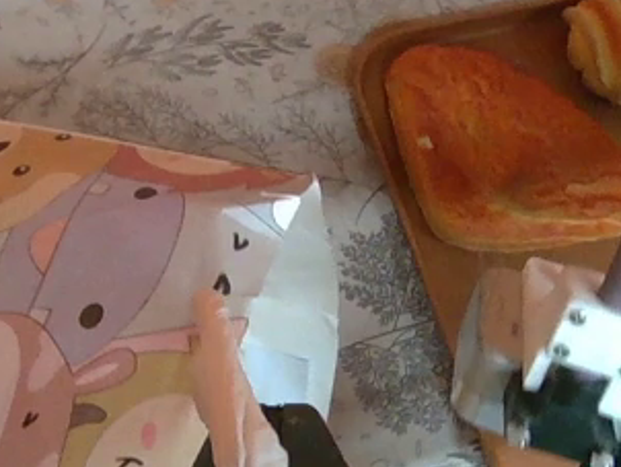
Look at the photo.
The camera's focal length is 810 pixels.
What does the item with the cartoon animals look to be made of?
Thin paper, maybe coated
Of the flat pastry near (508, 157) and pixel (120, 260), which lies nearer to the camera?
pixel (120, 260)
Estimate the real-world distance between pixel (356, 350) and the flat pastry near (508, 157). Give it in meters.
0.116 metres
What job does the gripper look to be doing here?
It seems to be handling a cartoon-printed paper sheet or bag beside a tray of baked goods.
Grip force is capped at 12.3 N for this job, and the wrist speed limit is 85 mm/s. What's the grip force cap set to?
12.3 N
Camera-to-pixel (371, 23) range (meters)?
0.446 metres
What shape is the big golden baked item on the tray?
Roughly a rounded triangle
